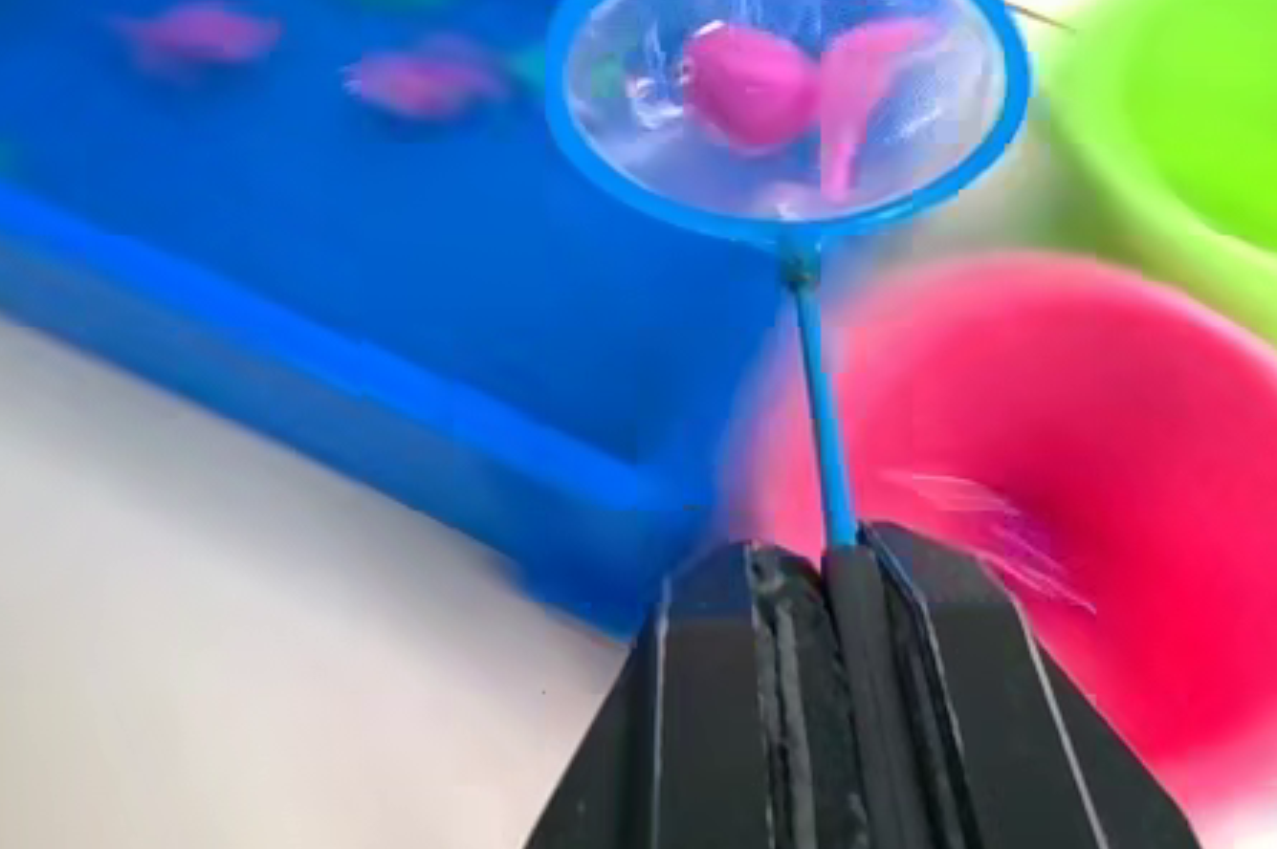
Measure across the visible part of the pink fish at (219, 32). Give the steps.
Actual size ~ 4.2 cm
Edges: (132, 50), (276, 21)
Size in pixels = sqrt((276 - 132)**2 + (50 - 21)**2) = 147 px
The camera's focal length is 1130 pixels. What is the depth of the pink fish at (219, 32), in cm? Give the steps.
Depth = focal length * actual size / size in pixels = 1130 * 4.2 / 147 = 32.3 cm
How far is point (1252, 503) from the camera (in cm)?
21.9
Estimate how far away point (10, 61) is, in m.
0.33
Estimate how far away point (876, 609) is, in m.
0.08
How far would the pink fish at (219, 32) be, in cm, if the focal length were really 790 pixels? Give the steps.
Depth = focal length * actual size / size in pixels = 790 * 4.2 / 147 = 22.6 cm
